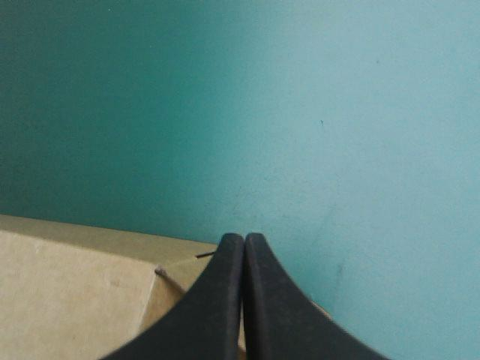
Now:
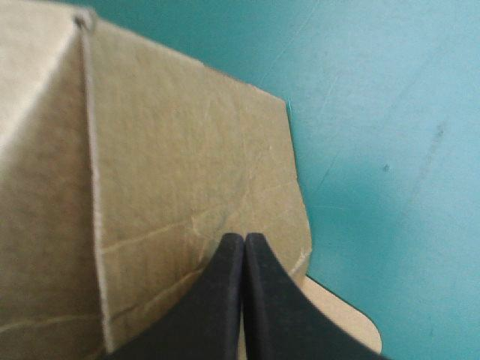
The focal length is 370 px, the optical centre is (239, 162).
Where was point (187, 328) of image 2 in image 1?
on the gripper
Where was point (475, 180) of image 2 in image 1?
[361, 296]
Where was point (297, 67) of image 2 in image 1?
[240, 223]
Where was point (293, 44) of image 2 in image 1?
[236, 207]
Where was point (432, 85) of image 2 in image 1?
[326, 234]
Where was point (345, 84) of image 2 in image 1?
[273, 234]
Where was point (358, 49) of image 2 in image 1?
[279, 210]
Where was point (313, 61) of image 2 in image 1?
[250, 218]
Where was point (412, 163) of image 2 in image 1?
[321, 287]
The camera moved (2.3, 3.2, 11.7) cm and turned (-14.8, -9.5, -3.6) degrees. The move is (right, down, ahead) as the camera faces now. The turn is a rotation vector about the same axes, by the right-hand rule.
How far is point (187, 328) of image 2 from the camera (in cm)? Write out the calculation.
Same point in image 1: it moves with the camera, so can't triangulate
Depth ≈ 6.8 cm
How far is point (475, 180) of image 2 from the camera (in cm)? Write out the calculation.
Same point in image 1: (361, 296)
Lens distortion: small
With the camera's turn undone = (361, 296) rotated by (14.8, 9.5, 3.6) degrees = (418, 210)
Shift in x = 418 - 475 = -57 px
Pixels from centre = 418 - 239 = 179 px
Depth = (focal length · move right - pixels from centre · move ahead) / shift = (370 · 2.3 - 179 · 11.7) / (-57) = (851 - 2094.3) / (-57) = -1243.3 / (-57) = 21.8 cm
